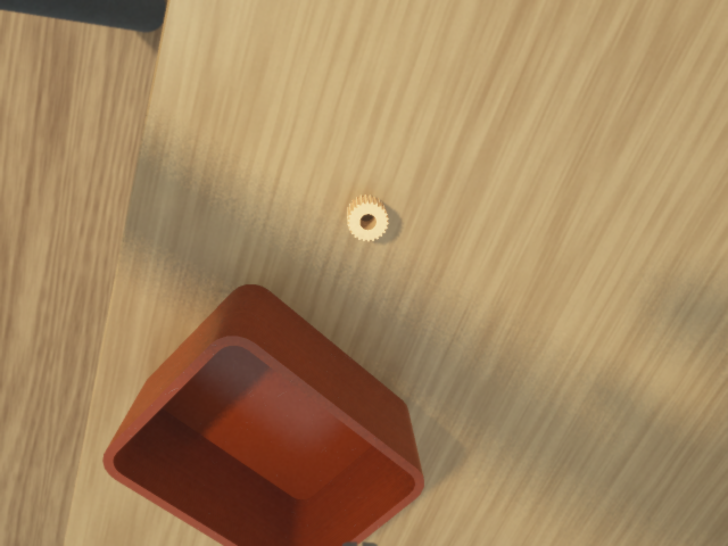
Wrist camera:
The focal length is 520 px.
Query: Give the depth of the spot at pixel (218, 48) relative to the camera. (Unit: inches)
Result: 12.8 inches
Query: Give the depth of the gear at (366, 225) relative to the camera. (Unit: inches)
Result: 14.3 inches
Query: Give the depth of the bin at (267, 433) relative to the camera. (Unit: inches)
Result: 17.0 inches
